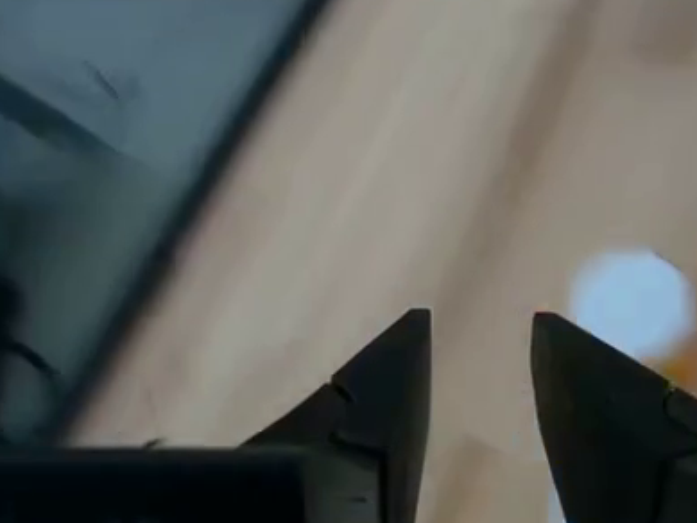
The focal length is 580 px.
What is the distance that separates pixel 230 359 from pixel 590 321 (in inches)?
10.07

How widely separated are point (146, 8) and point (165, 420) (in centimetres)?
324.2

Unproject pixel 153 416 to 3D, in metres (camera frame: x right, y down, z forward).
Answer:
(-0.128, 0.104, 0.416)

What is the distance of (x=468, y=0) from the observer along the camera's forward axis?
44.1cm

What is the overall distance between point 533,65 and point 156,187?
2129mm

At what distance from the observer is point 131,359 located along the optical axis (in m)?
0.455

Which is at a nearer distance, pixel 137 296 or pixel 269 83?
pixel 137 296

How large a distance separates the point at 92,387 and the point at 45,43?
3670 mm

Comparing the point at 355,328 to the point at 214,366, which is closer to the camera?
the point at 355,328

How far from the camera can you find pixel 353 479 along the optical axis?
4.8cm

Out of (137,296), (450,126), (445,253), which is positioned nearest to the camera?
(445,253)

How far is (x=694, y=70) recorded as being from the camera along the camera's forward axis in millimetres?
306

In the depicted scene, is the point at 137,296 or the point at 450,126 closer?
the point at 450,126

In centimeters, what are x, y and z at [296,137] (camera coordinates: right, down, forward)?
(-4.0, -10.1, 47.9)

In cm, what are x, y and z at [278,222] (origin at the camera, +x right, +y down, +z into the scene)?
(-4.9, -2.8, 43.4)

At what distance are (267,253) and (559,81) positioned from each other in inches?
9.13

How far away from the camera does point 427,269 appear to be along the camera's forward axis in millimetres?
346

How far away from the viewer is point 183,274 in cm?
46.4

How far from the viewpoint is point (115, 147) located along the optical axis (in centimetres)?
264.7

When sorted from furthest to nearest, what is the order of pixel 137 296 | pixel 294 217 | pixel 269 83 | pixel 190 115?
1. pixel 190 115
2. pixel 269 83
3. pixel 137 296
4. pixel 294 217

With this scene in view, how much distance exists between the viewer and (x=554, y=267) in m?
0.304

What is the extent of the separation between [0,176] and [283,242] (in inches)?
114.86

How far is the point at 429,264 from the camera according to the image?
0.348 metres
